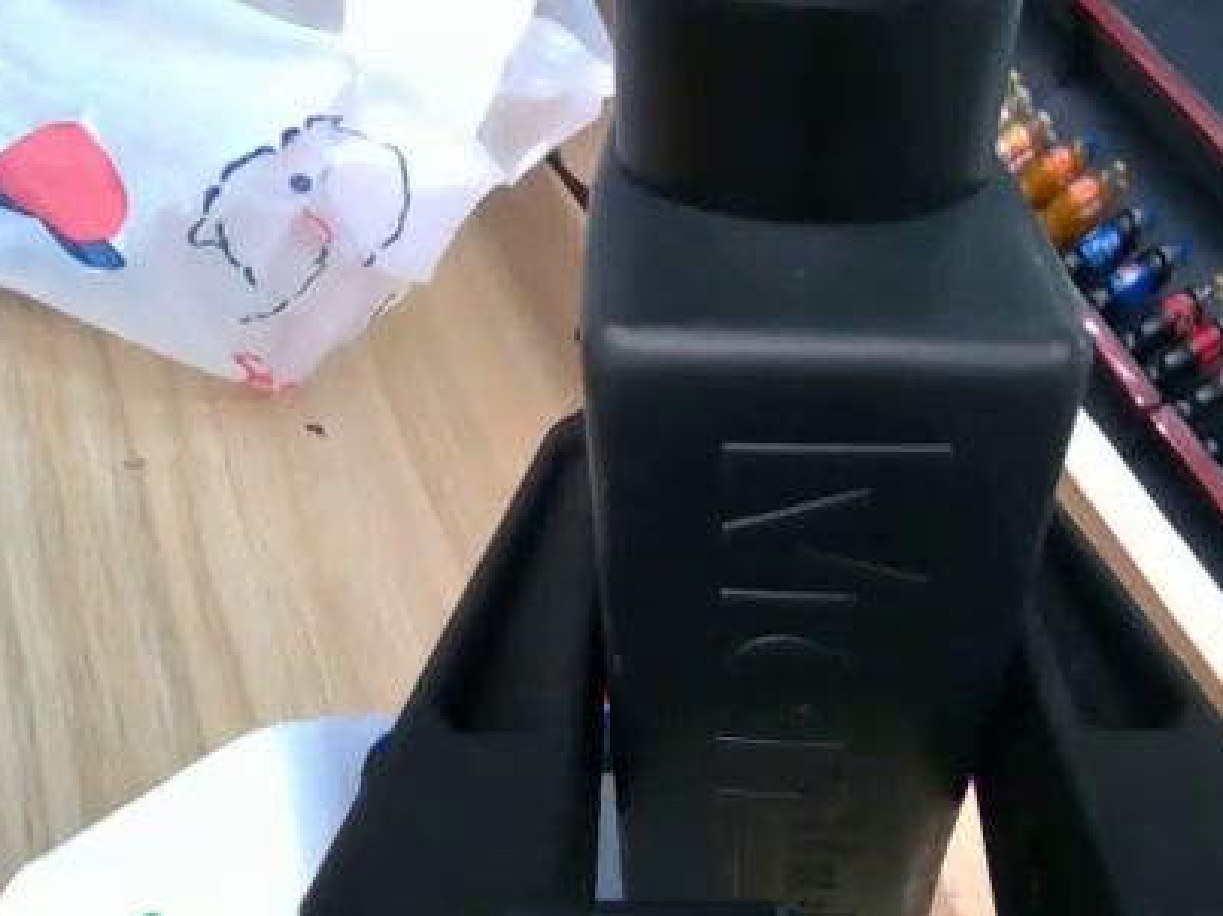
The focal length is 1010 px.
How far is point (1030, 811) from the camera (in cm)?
8.0
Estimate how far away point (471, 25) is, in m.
0.30
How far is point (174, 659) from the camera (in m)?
0.20
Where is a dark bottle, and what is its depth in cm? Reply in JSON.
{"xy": [839, 326], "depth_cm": 6.3}
